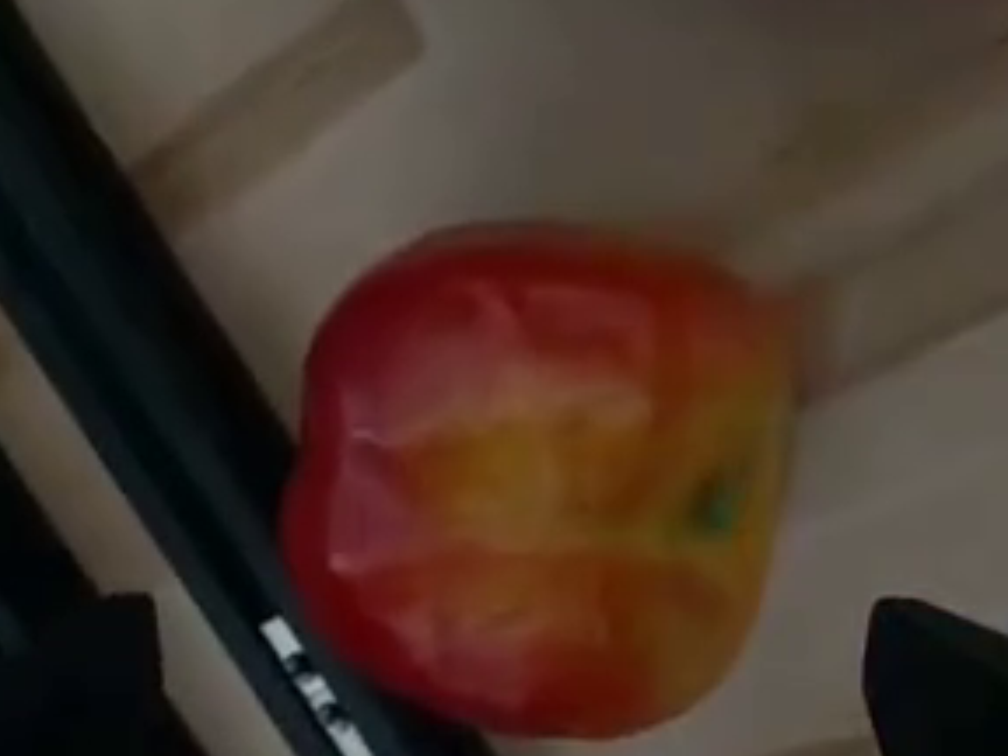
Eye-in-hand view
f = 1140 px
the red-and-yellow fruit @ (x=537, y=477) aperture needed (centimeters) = 6.0
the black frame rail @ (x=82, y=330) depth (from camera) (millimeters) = 180
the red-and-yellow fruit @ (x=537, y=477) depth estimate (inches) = 4.9
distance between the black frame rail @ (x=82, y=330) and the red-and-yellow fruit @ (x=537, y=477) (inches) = 3.5
